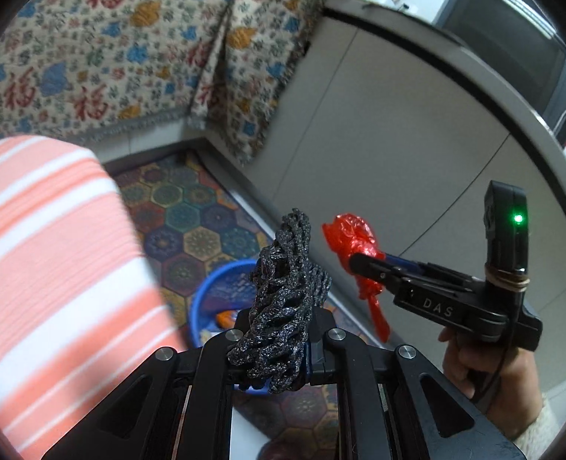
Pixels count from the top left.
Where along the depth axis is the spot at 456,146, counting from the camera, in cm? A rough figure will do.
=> The depth is 36 centimeters.
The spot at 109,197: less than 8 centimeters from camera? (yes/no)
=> no
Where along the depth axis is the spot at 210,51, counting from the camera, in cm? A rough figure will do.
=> Close to 57 centimeters.
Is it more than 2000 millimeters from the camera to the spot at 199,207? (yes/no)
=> no
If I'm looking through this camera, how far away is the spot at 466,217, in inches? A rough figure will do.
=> It's roughly 15 inches from the lens.
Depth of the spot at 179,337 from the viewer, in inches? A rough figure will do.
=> The camera is 5 inches from the spot at 179,337.
